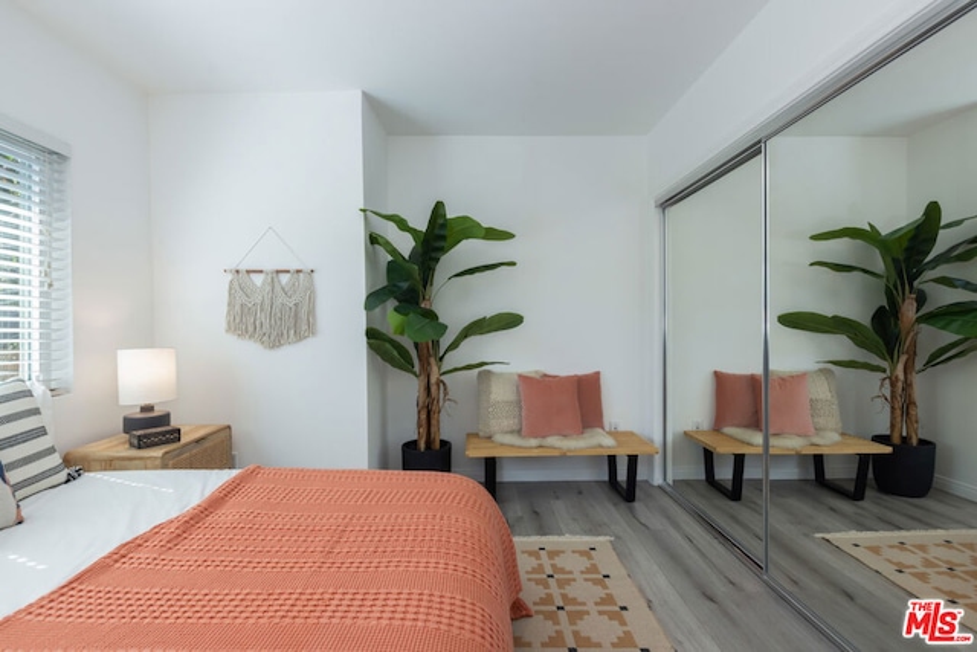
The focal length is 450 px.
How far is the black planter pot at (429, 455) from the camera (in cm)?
298.8
